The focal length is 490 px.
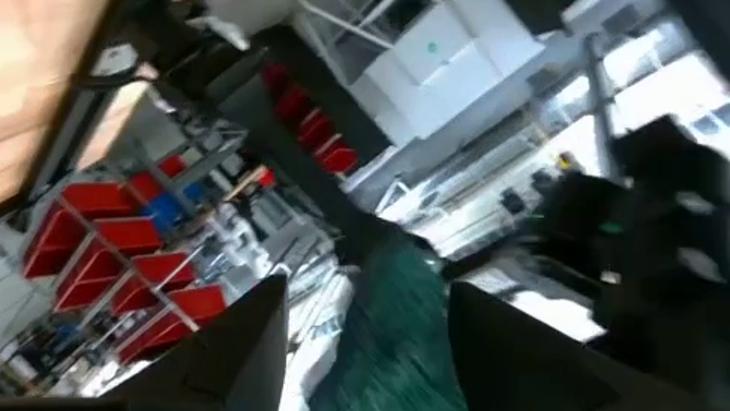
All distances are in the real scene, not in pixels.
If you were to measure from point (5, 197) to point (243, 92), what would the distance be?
41.1cm

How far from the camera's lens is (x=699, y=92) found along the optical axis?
352.5cm

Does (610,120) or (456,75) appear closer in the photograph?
(610,120)

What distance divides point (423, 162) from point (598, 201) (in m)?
5.138

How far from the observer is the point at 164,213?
3.198 meters

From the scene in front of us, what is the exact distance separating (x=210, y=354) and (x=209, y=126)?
44.9 cm

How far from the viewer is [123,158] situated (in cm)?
327.6

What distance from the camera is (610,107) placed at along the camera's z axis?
352.9 cm

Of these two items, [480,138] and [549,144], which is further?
[480,138]

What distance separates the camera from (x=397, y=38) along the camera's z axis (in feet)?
14.994

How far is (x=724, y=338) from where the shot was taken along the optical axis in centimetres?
15.7

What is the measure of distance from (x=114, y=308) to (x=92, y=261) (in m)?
0.371

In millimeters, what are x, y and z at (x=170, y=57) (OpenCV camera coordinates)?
(-192, -145, 462)

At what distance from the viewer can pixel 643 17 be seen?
4.371 metres

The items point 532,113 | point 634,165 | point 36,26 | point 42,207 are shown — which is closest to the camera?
point 634,165

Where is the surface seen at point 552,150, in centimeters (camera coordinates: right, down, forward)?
(170.7, -49.9, 460.3)

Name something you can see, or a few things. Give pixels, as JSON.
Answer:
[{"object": "loose green bandage strip", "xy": [390, 347]}]

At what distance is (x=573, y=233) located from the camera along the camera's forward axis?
0.958 feet
